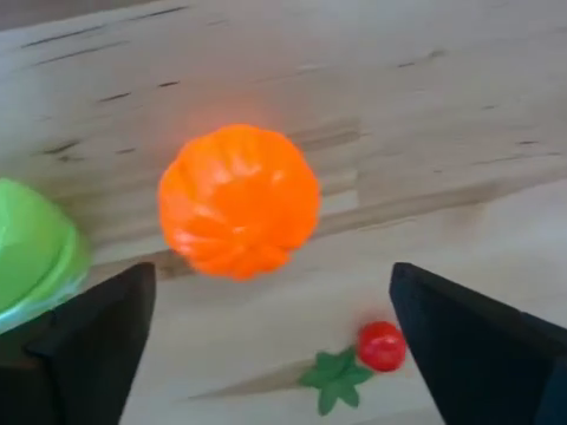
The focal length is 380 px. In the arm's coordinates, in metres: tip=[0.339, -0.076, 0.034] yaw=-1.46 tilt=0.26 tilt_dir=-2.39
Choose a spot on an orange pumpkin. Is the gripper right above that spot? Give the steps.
Orange pumpkin: at (239, 201)
Where the gripper would land: (274, 259)
Gap right in the picture ≈ -0.011 m
Gap up in the picture ≈ 0.020 m
Picture right, in the arm's axes = (cos(yaw), sin(yaw)) = (cos(-1.46), sin(-1.46)) = (0.111, -0.994)
Picture up, in the arm's axes = (-sin(yaw), cos(yaw)) = (0.994, 0.111)
Move = gap right × picture right + gap up × picture up = -0.011 × (0.111, -0.994) + 0.020 × (0.994, 0.111) = (0.019, 0.013) m
Target = tip + move = (0.339, -0.076) + (0.019, 0.013) = (0.358, -0.063) m
Length of the move = √(0.019² + 0.013²) = 0.023 m
Lined up (within 0.02 m)? 0.023 ≥ 0.02, so no
